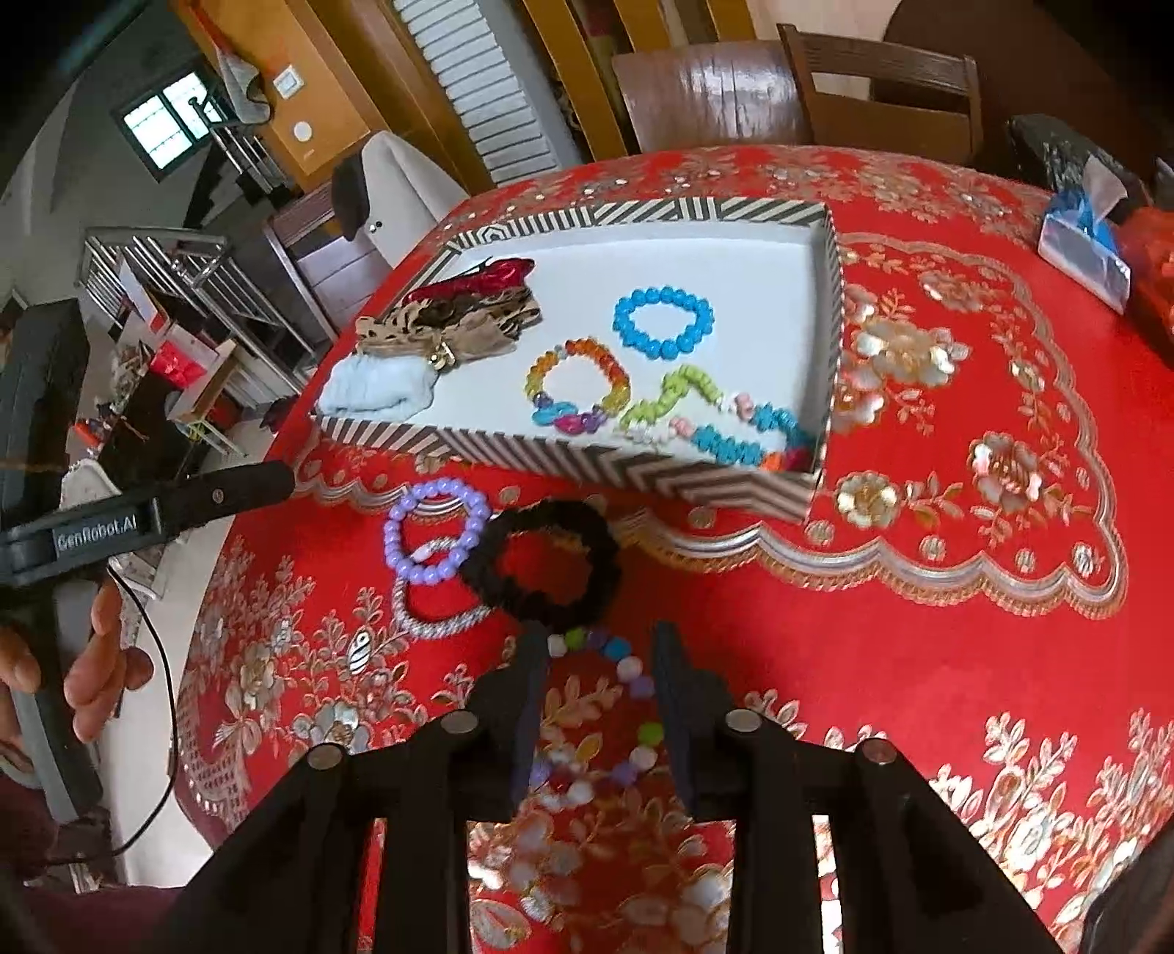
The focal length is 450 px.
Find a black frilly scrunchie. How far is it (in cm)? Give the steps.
Location: (499, 591)
Edge pixels: (519, 619), (573, 501)
Size in the image = sqrt((573 - 519)^2 + (619 - 501)^2) = 130 px
Physical size ≈ 5.8 cm
Depth = focal length * physical size / size in the image = 450 * 5.8 / 130 = 20.1 cm
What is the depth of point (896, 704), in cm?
12.8
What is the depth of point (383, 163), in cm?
58.3
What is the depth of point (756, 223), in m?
0.251
